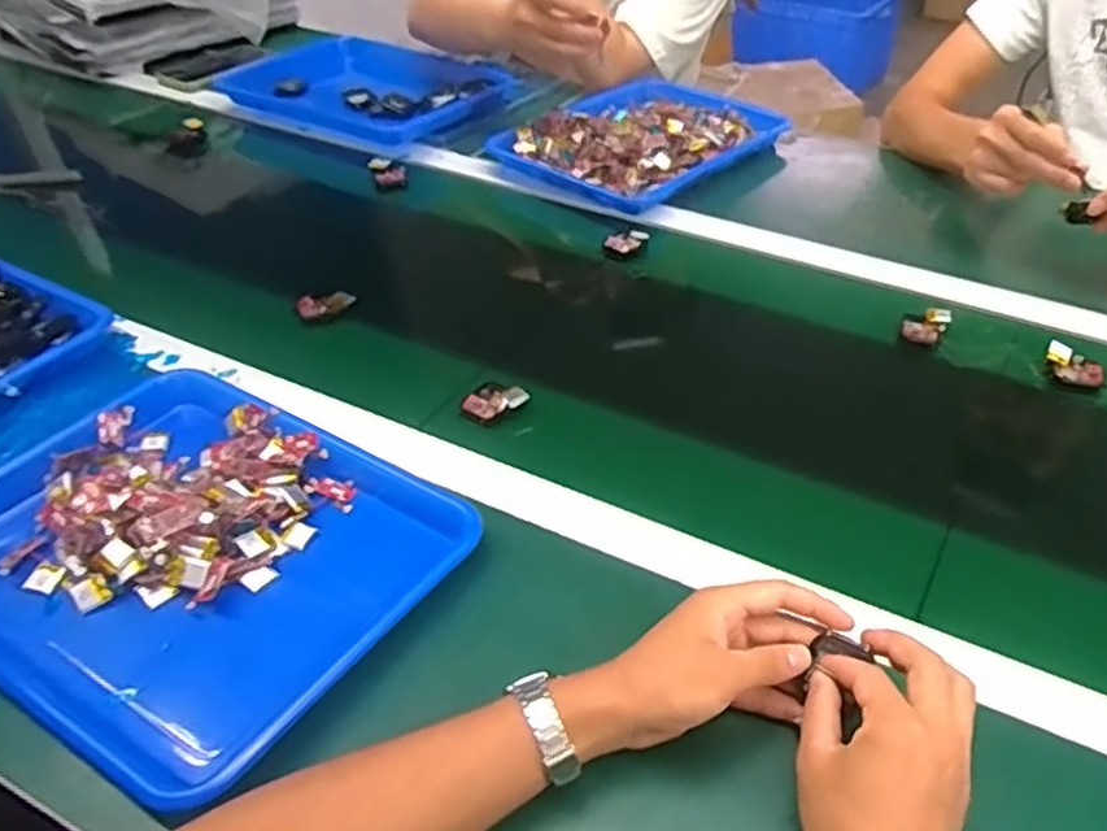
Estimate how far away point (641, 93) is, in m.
1.001
